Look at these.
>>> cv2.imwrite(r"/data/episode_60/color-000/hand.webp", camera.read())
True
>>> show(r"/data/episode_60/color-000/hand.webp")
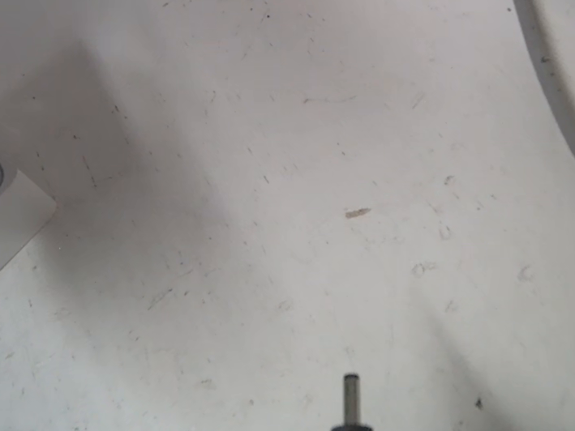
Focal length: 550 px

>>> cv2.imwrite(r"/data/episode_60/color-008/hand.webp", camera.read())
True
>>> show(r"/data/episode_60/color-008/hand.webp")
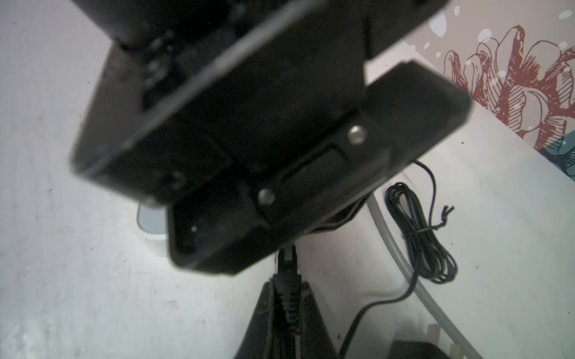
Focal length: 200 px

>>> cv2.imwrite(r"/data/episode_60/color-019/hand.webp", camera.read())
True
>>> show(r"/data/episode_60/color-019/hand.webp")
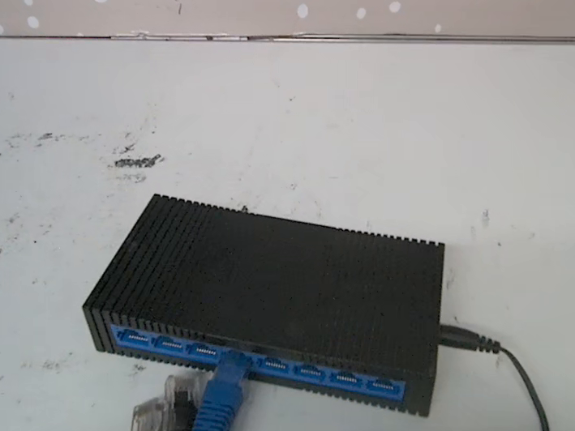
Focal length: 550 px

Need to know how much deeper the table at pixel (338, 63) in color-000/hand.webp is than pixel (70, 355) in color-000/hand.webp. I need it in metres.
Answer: 0.030m
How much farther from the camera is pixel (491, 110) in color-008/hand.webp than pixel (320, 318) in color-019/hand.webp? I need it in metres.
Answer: 0.146m
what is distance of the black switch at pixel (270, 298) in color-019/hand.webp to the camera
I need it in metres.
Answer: 0.225m
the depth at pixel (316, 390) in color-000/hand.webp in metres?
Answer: 0.158m
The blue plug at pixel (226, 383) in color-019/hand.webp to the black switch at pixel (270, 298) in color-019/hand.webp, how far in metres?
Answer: 0.035m
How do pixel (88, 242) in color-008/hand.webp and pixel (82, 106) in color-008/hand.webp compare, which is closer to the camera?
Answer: pixel (88, 242) in color-008/hand.webp
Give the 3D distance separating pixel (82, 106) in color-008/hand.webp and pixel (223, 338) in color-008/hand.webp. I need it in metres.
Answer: 0.153m
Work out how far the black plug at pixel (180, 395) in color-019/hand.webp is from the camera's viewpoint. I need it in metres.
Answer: 0.216m
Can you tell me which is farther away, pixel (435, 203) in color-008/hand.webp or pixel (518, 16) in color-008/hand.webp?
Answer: pixel (518, 16) in color-008/hand.webp
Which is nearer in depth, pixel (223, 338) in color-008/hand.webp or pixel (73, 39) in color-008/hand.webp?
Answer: pixel (223, 338) in color-008/hand.webp
